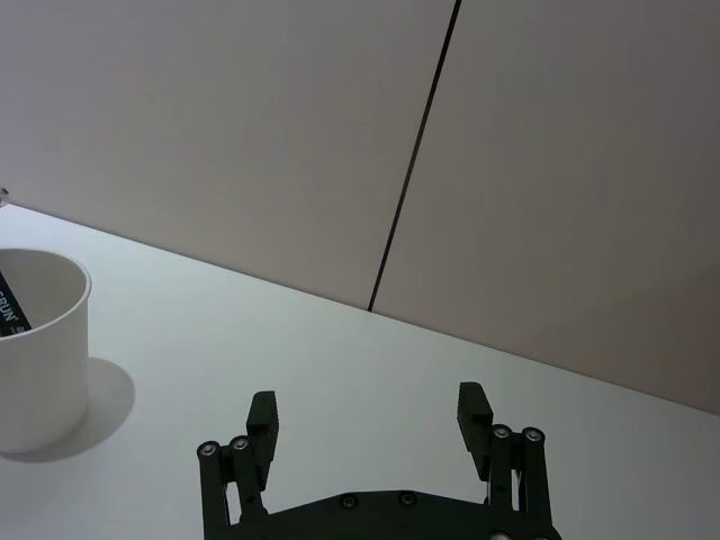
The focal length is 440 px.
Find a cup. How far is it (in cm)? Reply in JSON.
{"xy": [38, 350], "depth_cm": 24.1}
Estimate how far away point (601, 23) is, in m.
0.313
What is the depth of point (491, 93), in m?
0.353
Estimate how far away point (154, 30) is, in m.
0.380
